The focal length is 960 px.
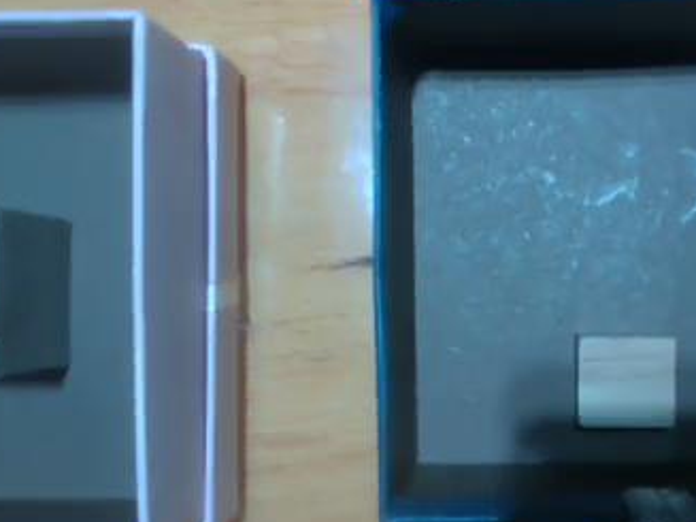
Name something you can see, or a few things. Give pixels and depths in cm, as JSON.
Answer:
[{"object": "small wooden cube", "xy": [622, 382], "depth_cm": 28.4}]

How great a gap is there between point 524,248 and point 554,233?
0.011m

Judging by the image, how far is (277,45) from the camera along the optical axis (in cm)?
34.3

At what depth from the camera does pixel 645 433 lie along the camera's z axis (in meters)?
0.314

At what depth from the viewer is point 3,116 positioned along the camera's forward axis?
350 mm

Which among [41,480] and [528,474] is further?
[41,480]

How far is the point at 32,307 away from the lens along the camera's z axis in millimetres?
319

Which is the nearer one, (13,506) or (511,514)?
(511,514)

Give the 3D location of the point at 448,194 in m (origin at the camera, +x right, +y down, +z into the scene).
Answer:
(0.034, -0.023, 0.327)

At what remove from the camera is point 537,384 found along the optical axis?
0.320m

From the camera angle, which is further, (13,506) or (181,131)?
(13,506)

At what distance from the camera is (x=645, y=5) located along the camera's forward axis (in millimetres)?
265

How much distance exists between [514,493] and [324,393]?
0.274ft

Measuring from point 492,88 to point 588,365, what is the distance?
10.1 cm

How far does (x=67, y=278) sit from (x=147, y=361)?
0.290ft

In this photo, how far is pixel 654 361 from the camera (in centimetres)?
28.3

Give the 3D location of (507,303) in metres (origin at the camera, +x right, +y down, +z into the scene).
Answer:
(0.054, 0.014, 0.322)

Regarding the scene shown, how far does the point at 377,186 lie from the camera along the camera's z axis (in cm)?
26.4
